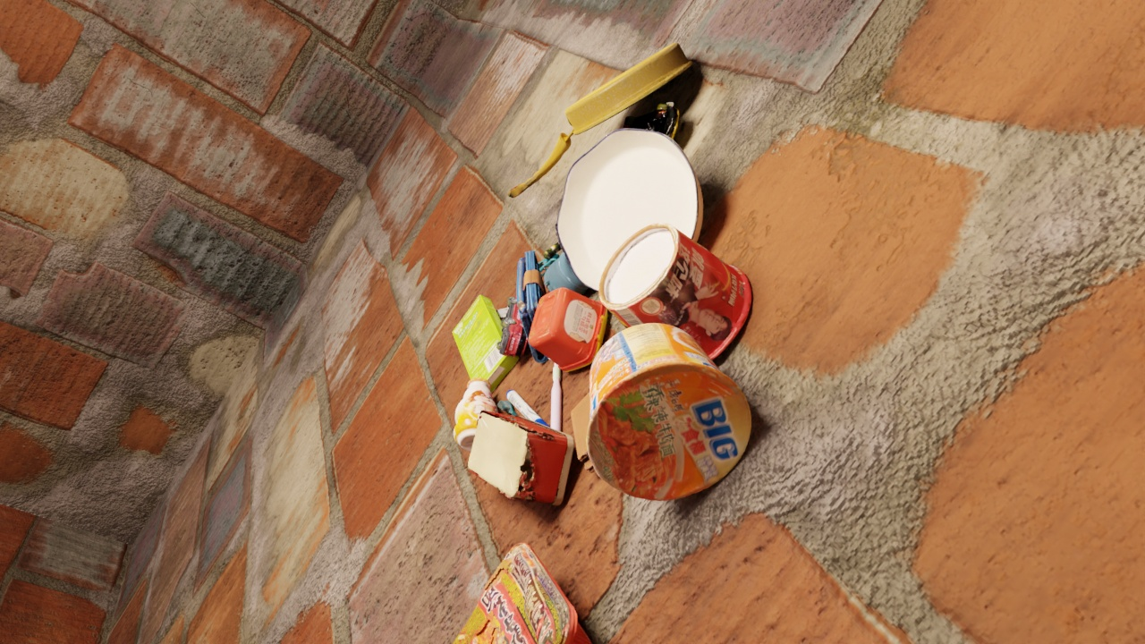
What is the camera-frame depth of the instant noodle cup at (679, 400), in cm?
78.4
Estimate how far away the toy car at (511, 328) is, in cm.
122.0
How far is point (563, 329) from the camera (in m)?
1.018
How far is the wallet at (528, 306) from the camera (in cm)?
116.3
